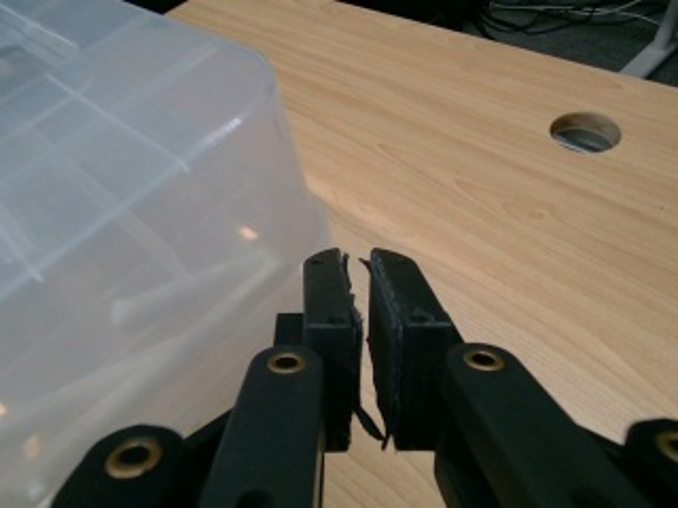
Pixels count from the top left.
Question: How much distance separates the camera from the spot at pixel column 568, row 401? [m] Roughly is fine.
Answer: 0.24

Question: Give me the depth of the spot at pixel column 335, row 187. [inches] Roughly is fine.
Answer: 14

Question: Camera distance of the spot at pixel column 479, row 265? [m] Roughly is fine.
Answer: 0.30

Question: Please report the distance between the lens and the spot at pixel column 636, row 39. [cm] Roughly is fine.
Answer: 151

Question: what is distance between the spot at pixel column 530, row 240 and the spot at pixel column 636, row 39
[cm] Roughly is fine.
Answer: 161

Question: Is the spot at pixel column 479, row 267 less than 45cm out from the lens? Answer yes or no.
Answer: yes

